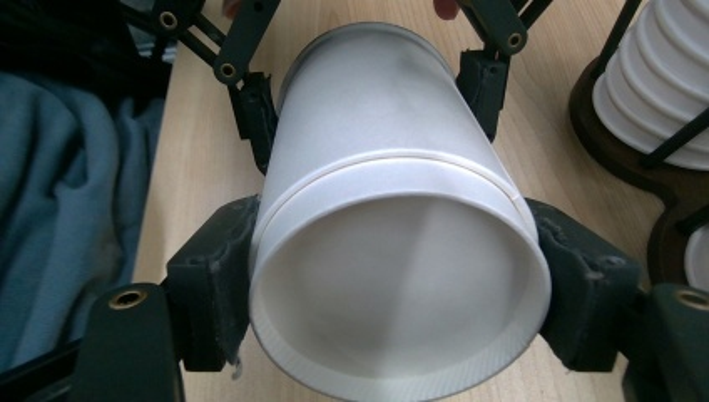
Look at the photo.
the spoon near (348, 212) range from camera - Can't see any spoon
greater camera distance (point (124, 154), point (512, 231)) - Point (124, 154)
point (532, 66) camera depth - 24.4 centimetres
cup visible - Yes
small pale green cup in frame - No
